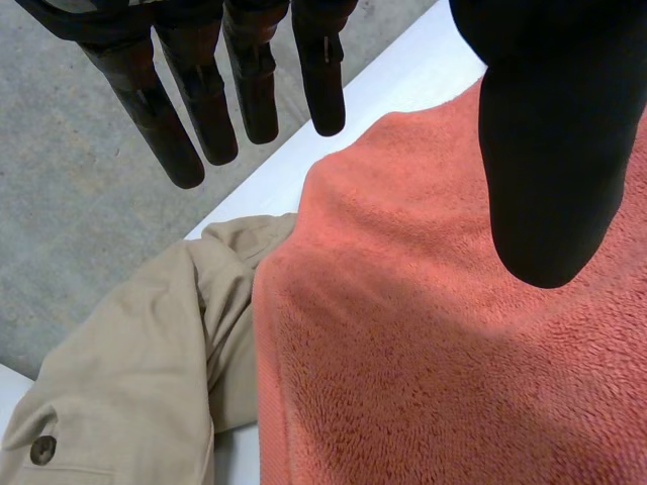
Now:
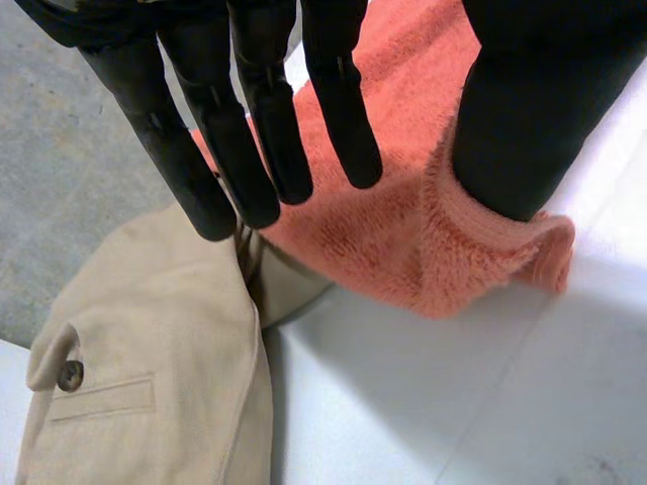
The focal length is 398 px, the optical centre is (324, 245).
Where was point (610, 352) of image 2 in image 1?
out of view
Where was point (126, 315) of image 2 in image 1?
[102, 411]
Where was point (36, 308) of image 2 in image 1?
[18, 325]
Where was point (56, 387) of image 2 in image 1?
[28, 456]
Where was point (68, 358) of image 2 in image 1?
[44, 432]
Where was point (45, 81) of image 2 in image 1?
[72, 121]
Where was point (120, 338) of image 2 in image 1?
[93, 431]
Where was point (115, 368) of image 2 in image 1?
[84, 455]
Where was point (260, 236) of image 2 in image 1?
[231, 345]
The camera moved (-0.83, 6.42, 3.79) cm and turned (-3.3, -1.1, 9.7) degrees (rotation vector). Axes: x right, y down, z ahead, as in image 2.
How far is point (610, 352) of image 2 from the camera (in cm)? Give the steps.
Match in image 1: out of view, so can't triangulate
Estimated depth ≈ 10.5 cm
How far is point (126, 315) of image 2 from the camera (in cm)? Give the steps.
Match in image 1: (102, 411)
Lens distortion: small
Without the rotation = (102, 411) rotated by (3.3, 1.1, -9.7) degrees = (145, 416)
Disparity in y = 416 − 315 = 101 px
Pixels from centre = 416 − 245 = 171 px
Depth = (focal length × move down − pixels from centre × move ahead) ÷ disparity = (398 × 6.42 − 171 × 3.79) ÷ 101 = (2555.16 − 648.09) ÷ 101 = 1907.07 ÷ 101 = 18.9 cm
